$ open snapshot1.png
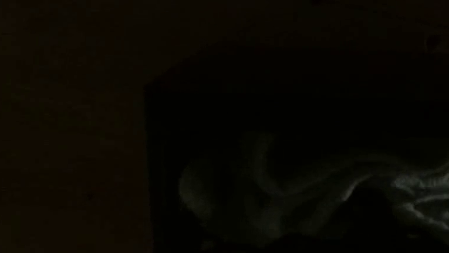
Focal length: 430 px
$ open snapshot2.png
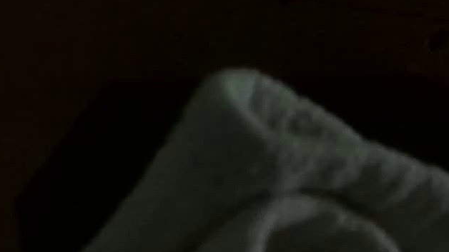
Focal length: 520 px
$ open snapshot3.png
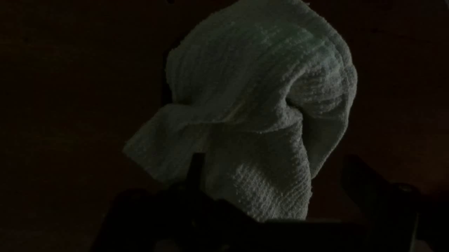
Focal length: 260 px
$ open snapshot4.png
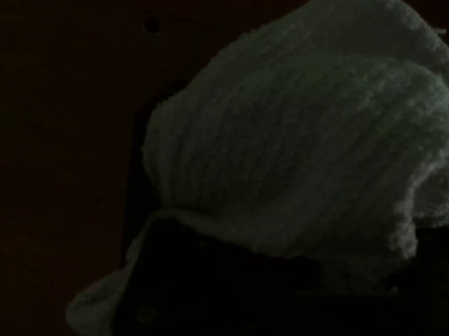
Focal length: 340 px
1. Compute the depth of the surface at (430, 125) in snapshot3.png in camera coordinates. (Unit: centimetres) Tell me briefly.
It's about 36 centimetres away.
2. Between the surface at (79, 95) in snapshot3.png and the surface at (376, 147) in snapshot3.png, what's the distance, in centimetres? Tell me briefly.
About 41 centimetres apart.
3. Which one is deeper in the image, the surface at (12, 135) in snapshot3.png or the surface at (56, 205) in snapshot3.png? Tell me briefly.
The surface at (56, 205) in snapshot3.png is more distant.
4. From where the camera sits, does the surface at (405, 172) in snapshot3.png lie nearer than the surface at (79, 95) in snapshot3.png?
Nope
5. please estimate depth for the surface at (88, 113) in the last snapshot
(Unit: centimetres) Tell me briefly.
Approximately 25 centimetres.
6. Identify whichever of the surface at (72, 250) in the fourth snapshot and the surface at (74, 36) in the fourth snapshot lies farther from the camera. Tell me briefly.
The surface at (72, 250) in the fourth snapshot is farther.
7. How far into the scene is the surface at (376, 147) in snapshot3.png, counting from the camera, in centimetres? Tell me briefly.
Approximately 37 centimetres.
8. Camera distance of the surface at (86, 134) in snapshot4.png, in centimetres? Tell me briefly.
Its depth is about 25 centimetres.
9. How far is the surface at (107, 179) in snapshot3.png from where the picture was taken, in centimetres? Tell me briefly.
Roughly 38 centimetres.
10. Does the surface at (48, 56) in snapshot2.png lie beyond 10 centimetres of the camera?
Yep
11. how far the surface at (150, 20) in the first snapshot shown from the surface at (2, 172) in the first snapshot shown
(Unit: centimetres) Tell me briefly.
13 centimetres or so.
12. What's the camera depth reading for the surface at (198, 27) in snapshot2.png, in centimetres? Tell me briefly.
It's about 22 centimetres away.
